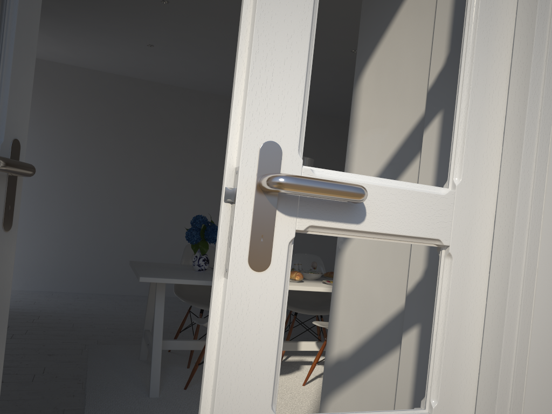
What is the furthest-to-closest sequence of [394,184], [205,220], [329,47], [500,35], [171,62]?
[171,62] → [329,47] → [205,220] → [500,35] → [394,184]

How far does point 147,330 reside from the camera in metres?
3.12

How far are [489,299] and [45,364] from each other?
2821 millimetres

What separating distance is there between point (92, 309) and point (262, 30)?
4.44 m

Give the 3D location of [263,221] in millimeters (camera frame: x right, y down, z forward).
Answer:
(-20, -6, 795)

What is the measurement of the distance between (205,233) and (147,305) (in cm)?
63

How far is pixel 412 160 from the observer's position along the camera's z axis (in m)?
1.43

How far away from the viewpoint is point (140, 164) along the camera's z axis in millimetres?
5706

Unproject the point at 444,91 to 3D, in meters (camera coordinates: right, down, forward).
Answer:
(0.44, -0.35, 1.26)

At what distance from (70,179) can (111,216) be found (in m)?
0.61

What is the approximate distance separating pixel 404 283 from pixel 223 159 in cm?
487

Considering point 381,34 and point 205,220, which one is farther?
point 205,220

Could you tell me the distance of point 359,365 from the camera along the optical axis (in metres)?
1.59

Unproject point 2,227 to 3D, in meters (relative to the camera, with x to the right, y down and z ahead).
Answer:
(-0.63, 0.00, 1.10)

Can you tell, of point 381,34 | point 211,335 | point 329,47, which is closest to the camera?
point 211,335

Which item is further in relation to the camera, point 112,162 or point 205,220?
point 112,162

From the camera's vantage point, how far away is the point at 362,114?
1.73 m

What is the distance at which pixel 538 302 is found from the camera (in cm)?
95

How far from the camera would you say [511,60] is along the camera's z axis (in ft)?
3.19

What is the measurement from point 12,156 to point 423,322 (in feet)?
3.57

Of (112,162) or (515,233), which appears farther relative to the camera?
(112,162)

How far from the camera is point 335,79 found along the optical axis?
4937mm

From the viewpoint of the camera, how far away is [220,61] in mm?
4759
